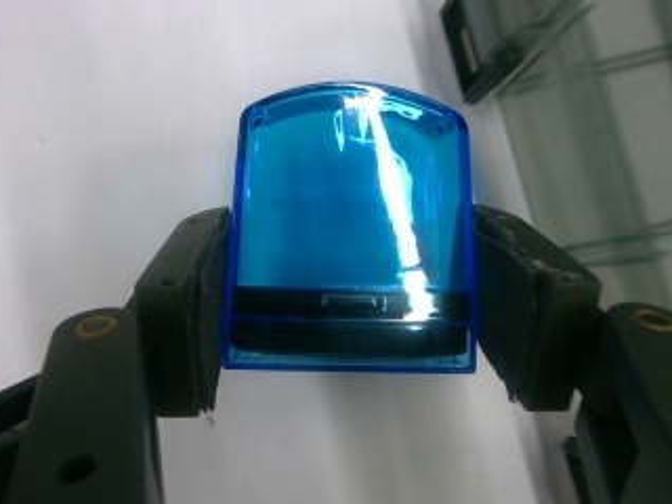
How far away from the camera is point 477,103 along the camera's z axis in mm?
128

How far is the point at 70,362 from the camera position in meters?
0.060

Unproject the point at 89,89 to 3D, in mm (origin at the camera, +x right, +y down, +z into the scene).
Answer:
(-68, -45, 122)

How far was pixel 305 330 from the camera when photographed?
88 mm

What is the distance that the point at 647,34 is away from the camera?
0.134 metres

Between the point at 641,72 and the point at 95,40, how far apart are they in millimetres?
154

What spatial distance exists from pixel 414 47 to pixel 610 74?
2.19 inches

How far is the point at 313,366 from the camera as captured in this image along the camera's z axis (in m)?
0.088

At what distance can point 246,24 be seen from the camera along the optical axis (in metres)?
0.126

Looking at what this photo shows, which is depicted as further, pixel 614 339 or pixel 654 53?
pixel 654 53

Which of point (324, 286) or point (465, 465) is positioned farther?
point (465, 465)

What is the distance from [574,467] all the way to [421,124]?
0.095 metres

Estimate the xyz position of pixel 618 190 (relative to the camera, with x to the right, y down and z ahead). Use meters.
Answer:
(0.077, -0.017, 0.128)

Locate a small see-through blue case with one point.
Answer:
[351,211]

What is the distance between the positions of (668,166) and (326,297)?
10.7 centimetres

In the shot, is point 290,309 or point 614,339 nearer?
point 614,339

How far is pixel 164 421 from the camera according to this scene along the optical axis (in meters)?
0.115

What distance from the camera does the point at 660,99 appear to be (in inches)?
5.19
